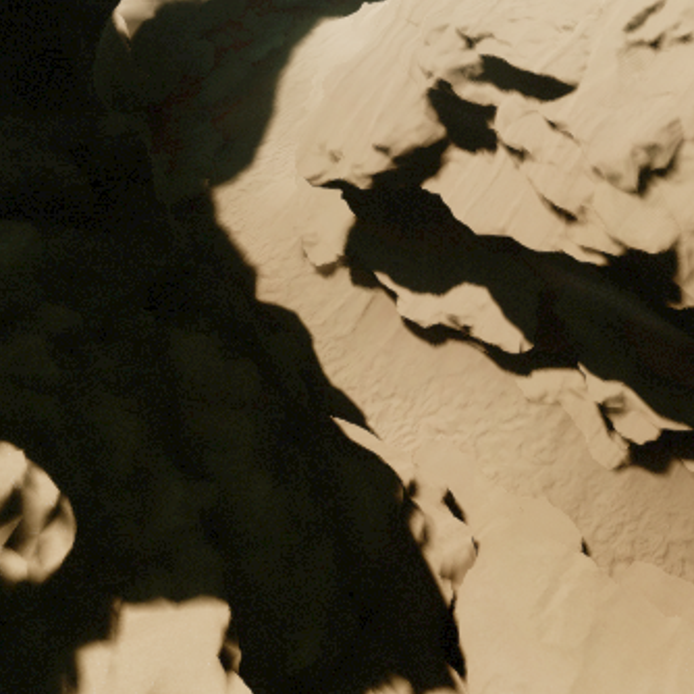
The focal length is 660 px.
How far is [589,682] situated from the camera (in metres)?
11.5

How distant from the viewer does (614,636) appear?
482 inches

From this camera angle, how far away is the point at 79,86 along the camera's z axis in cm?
1551

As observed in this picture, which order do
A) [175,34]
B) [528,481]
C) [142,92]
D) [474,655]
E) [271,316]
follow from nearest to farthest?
[474,655], [528,481], [271,316], [142,92], [175,34]

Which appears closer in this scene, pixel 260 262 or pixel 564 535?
pixel 564 535

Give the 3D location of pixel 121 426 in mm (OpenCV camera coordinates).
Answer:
(-3307, 1068, 10317)

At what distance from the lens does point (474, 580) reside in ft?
42.9

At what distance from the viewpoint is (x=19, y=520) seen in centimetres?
805

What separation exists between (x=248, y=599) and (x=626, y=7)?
16329mm

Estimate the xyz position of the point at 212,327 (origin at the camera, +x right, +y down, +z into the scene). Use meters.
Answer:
(-2.75, -0.52, 13.98)

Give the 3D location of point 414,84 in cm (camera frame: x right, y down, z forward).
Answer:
(193, -756, 1792)

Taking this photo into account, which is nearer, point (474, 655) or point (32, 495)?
point (32, 495)

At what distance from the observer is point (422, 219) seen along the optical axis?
62.9 feet

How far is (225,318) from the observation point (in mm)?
14796

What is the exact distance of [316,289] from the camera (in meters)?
20.4

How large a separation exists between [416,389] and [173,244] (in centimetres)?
747

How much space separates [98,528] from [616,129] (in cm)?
1345

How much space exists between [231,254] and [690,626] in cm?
1589

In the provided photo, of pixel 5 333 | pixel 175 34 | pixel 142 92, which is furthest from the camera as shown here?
pixel 175 34

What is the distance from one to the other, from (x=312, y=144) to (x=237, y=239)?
4.82 m

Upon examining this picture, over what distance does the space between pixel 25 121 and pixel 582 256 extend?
13192 millimetres

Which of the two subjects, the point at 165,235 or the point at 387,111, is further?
the point at 387,111

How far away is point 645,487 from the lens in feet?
52.6
